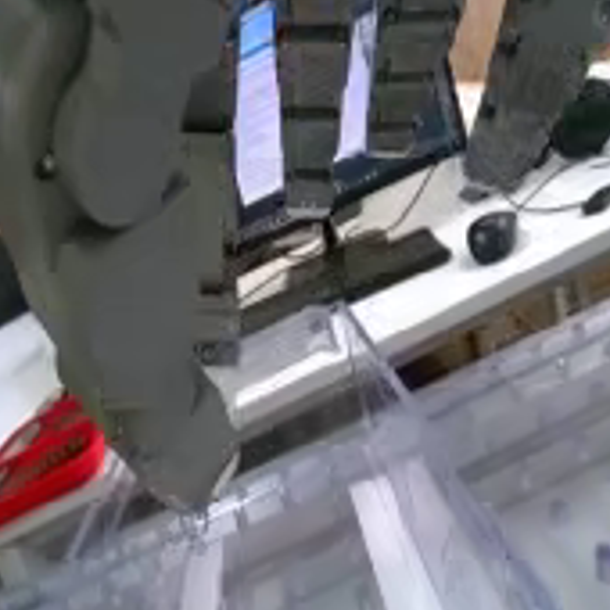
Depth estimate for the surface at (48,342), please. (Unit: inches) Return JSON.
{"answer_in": 43.4}
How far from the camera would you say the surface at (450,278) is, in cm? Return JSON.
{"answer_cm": 65.4}
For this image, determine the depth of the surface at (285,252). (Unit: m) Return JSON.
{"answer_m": 1.187}
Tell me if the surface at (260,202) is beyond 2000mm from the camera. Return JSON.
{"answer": false}
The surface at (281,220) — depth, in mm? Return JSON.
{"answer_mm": 916}
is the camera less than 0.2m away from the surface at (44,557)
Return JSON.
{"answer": false}
